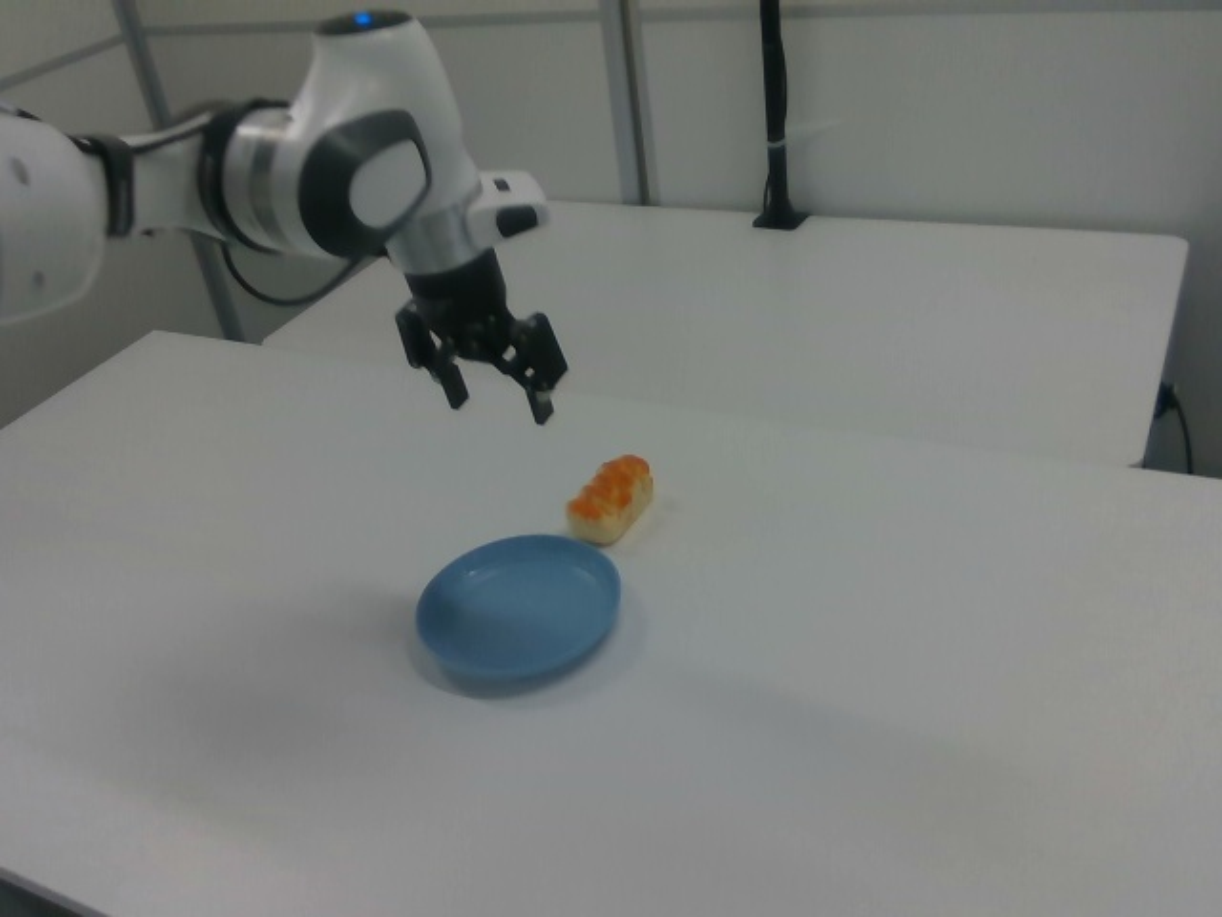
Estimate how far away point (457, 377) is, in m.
1.030
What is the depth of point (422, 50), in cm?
80.4
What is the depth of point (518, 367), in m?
0.956
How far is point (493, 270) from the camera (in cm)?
91.9
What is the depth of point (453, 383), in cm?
102.7
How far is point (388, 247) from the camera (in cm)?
88.4
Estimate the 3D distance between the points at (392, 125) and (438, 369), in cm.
26.8
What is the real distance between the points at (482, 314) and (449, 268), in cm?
4.4
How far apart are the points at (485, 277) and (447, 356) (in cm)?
9.6
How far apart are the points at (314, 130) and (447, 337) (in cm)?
23.9
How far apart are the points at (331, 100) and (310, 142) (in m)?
0.038
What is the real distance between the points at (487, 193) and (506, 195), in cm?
1.4
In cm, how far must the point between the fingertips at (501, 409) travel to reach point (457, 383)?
4.8
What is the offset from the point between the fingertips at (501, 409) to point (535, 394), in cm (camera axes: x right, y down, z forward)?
3.3, -1.1, -4.7
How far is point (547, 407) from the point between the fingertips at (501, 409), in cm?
5.9
